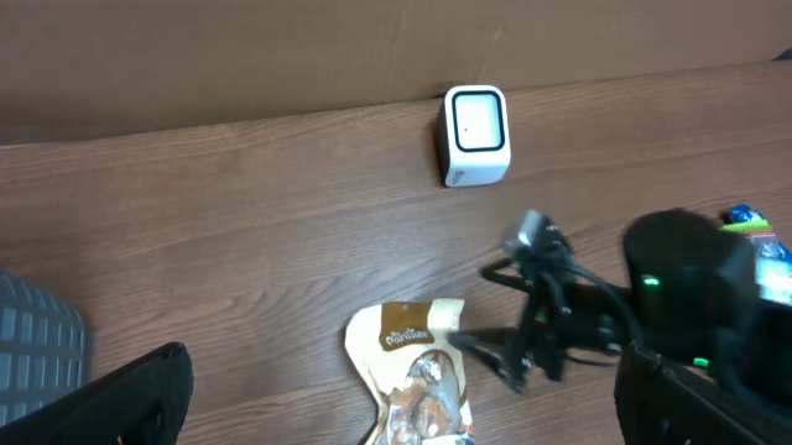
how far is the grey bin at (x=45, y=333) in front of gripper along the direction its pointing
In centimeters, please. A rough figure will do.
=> 21 centimeters
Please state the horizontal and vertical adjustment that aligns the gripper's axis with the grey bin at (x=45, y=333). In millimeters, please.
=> 321 millimeters left, then 175 millimeters down
